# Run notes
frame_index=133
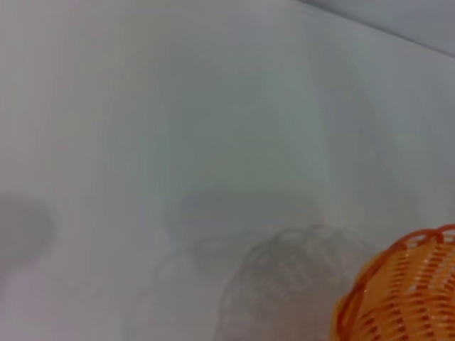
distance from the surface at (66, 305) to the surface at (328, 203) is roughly 20.2 centimeters
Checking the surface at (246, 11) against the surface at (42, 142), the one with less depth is the surface at (42, 142).
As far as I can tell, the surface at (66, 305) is 19.7 centimeters from the camera.
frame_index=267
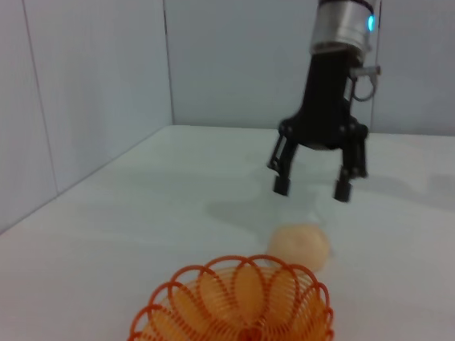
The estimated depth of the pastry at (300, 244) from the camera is 47.8 centimeters.
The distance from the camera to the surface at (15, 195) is 58.8 centimeters.
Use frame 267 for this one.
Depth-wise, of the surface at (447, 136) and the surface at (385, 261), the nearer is the surface at (385, 261).
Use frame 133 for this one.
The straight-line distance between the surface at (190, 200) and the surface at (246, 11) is 19.1 centimeters.
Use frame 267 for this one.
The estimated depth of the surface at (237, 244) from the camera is 53.5 centimeters.
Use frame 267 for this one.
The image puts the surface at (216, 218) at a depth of 59.7 centimeters.
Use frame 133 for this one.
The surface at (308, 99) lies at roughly 36.6 centimeters from the camera.
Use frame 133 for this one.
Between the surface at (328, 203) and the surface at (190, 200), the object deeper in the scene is the surface at (328, 203).
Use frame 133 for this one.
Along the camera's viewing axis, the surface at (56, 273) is 20.0 centimeters out.
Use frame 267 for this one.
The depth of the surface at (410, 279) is 47.1 centimeters.
